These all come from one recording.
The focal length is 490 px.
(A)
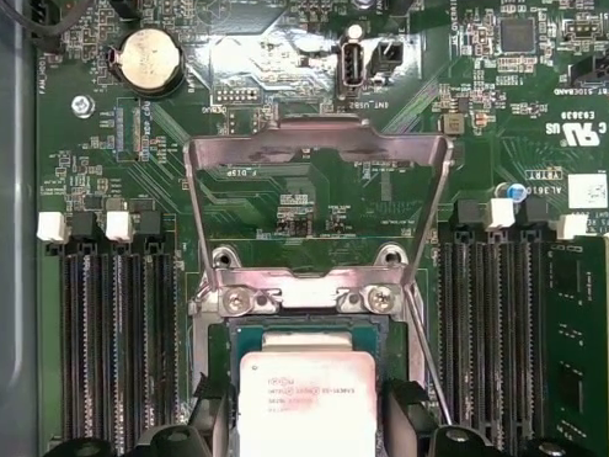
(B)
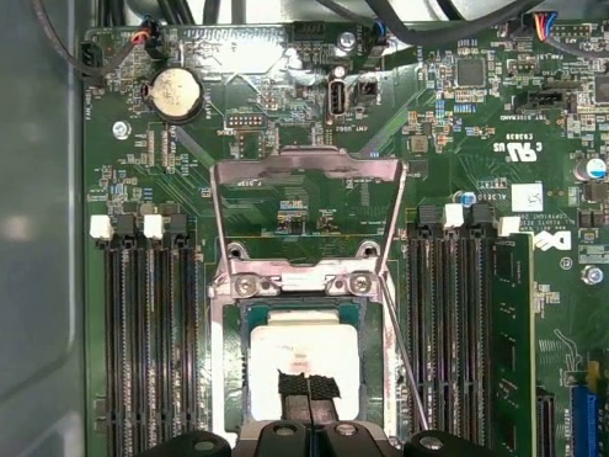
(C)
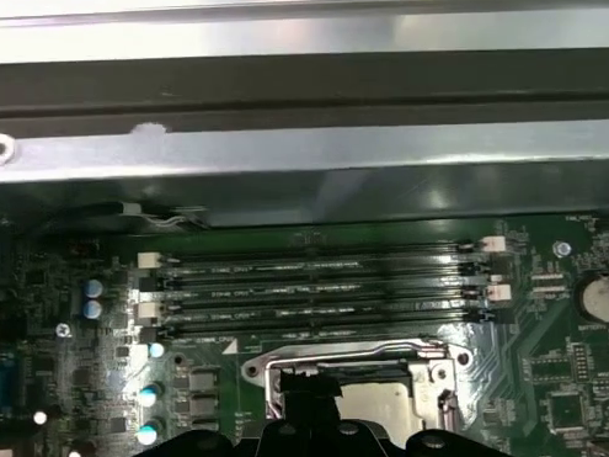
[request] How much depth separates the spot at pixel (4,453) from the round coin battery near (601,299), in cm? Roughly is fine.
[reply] Approx. 5 centimeters
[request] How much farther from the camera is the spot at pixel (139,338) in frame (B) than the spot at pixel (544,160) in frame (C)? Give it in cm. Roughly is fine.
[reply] 12 centimeters
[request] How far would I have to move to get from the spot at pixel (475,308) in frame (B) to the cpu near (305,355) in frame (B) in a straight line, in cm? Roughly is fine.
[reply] Approx. 7 centimeters
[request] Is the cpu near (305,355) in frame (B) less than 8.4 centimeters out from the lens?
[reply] Nope
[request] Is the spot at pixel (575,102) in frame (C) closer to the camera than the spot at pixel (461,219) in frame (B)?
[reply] Yep
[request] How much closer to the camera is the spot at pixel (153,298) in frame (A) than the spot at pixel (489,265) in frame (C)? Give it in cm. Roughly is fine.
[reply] 6 centimeters
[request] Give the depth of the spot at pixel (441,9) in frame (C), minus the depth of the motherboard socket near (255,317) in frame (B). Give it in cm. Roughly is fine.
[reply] 7 centimeters
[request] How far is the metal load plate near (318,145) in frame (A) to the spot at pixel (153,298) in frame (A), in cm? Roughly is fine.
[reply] Approx. 8 centimeters
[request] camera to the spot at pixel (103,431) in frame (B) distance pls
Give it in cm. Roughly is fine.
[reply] Approx. 20 centimeters
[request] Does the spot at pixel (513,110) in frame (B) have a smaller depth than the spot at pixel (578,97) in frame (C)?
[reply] Nope
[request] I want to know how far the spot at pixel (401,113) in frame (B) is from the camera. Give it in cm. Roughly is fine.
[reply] Approx. 21 centimeters
